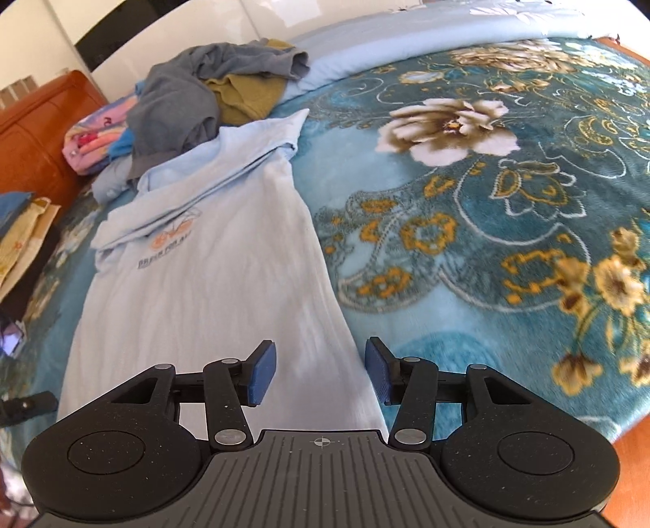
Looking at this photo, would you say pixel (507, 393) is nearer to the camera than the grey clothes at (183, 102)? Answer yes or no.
Yes.
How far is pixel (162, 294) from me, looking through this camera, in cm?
I'd estimate 25.9 centimetres.
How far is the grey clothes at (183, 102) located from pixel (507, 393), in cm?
Looks like 54.3 centimetres.
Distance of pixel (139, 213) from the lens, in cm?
The depth is 38.6 centimetres.
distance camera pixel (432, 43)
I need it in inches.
It's roughly 16.9 inches from the lens.
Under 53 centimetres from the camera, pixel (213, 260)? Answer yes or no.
Yes.
